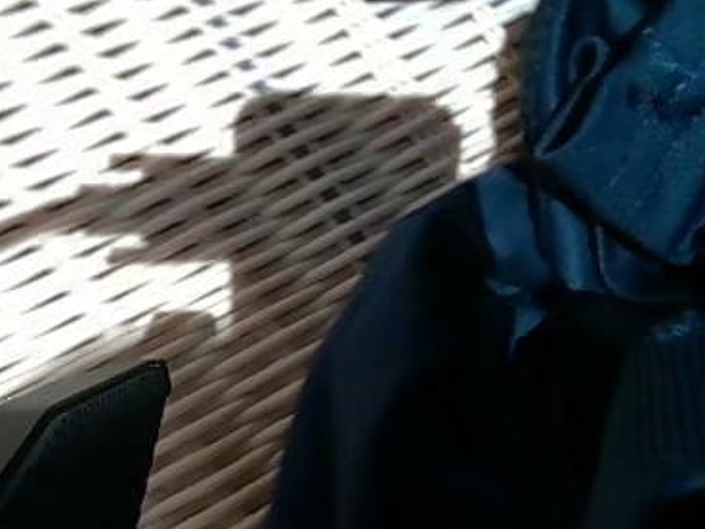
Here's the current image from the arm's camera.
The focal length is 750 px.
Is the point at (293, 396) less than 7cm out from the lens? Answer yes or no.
no

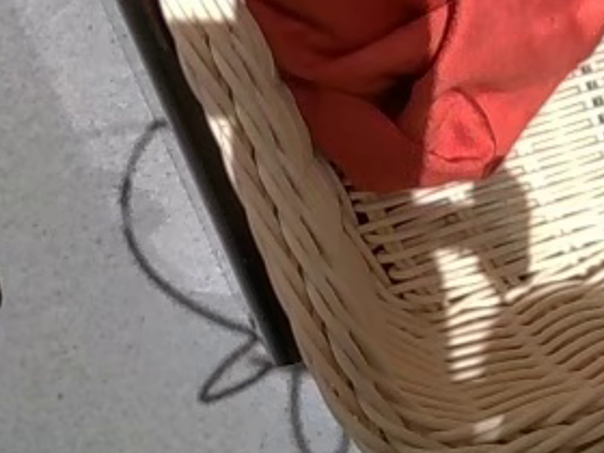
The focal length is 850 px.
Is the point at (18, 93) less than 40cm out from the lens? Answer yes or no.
no

